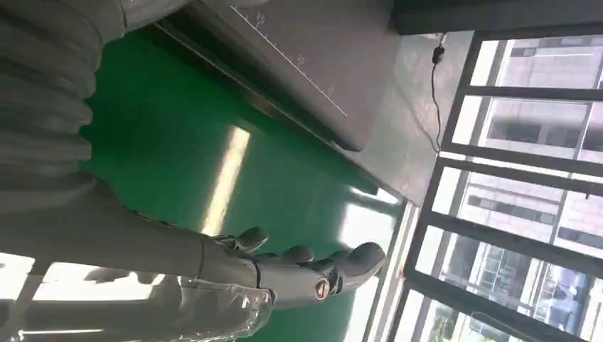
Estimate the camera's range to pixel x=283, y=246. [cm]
~42.0 centimetres.
